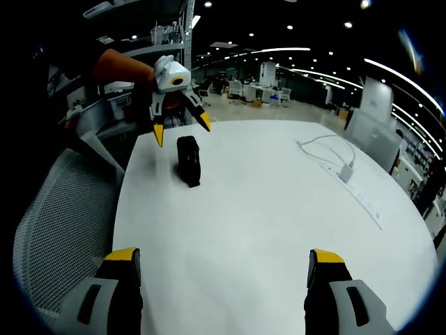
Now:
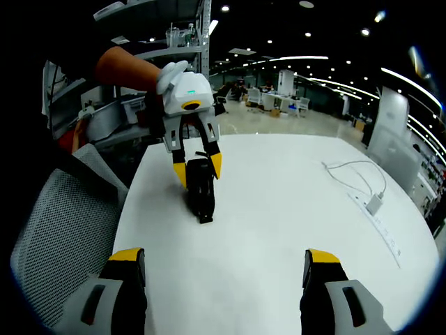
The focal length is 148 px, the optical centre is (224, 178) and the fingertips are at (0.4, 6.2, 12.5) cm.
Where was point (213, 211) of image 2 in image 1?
[200, 177]
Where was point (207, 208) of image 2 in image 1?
[195, 175]
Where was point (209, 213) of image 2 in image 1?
[196, 178]
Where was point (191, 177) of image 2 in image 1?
[181, 150]
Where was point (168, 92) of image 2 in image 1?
[161, 74]
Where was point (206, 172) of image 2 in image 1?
[193, 145]
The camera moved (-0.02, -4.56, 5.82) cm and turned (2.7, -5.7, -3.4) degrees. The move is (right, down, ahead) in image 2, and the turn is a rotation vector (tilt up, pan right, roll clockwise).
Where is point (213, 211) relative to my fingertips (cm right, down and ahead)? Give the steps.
Same point in image 1: (200, 177)
Lens distortion: small
Corrected for the turn = (200, 177) rotated by (-2.7, 5.7, 3.4) degrees = (215, 183)
Disparity in y = 183 - 211 = -28 px
Pixels from centre = 183 - 178 = 5 px
Depth = (focal length * move down - pixels from centre * move ahead) / disparity = (148 * (-4.56) - 5 * 5.82) / (-28) = (-674.88 - 29.1) / (-28) = -703.98 / (-28) = 25.1 cm
Right of the camera: about -2.0 cm
Down from the camera: about 5.7 cm
Offset = (right, down, depth) - fingertips = (-2.0, 5.7, 25.1) - (0.4, 6.2, 12.5) = (-2.4, -0.5, 12.6) cm
Would the fingertips close on that exact spot? no
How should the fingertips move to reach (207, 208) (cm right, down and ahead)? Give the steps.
Same point in image 1: (195, 175)
Lens distortion: small
Corrected for the turn = (195, 175) rotated by (-2.7, 5.7, 3.4) degrees = (210, 181)
Disparity in y = 181 - 208 = -27 px
Pixels from centre = 181 - 178 = 3 px
Depth = (focal length * move down - pixels from centre * move ahead) / disparity = (148 * (-4.56) - 3 * 5.82) / (-27) = (-674.88 - 17.46) / (-27) = -692.34 / (-27) = 25.6 cm
Right of the camera: about -3.1 cm
Down from the camera: about 5.3 cm
Offset = (right, down, depth) - fingertips = (-3.1, 5.3, 25.6) - (0.4, 6.2, 12.5) = (-3.5, -0.9, 13.1) cm
Would the fingertips close on that exact spot? no
